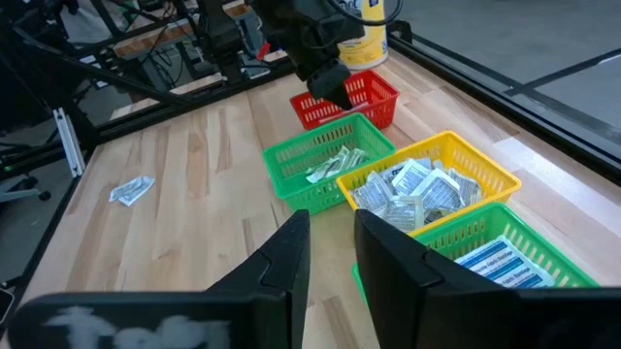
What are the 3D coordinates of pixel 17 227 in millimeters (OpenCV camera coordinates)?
(-1888, 355, 2020)

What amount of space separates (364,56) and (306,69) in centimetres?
30.0

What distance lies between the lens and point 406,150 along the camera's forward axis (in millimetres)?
353

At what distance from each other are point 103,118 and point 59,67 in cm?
19.7

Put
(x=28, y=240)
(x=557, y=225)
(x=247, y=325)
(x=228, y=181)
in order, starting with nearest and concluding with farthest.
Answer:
(x=247, y=325), (x=557, y=225), (x=228, y=181), (x=28, y=240)

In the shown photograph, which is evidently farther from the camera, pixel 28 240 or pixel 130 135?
pixel 28 240

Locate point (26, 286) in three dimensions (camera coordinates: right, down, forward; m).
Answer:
(-0.391, 0.158, 0.432)

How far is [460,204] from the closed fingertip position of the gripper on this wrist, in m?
0.237

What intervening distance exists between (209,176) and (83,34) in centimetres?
158.4

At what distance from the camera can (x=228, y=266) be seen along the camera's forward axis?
374mm

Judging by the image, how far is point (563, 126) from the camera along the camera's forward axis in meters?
0.386

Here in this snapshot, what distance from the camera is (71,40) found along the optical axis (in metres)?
1.562

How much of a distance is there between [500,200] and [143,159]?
59.9 cm

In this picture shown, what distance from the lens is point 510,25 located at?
234.7 centimetres

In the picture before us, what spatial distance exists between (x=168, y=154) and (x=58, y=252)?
231 mm

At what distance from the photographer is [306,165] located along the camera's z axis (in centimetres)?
45.6

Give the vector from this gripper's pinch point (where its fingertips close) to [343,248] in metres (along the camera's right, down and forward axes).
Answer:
(0.028, 0.065, 0.238)

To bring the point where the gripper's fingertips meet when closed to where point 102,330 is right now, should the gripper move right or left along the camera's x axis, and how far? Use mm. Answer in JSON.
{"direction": "left", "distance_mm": 34}

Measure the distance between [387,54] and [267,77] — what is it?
0.889 feet

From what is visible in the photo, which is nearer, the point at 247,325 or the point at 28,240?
the point at 247,325

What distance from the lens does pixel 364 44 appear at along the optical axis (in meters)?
0.619

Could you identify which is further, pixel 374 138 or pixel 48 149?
pixel 48 149

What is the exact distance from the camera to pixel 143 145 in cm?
65.3

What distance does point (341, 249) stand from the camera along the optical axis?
347 mm

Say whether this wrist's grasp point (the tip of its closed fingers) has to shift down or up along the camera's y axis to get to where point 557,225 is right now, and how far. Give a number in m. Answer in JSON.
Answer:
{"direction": "down", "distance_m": 0.034}

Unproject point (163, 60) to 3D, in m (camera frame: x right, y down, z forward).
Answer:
(-0.863, -0.664, 1.853)

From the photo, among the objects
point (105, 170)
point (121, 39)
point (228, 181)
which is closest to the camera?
point (228, 181)
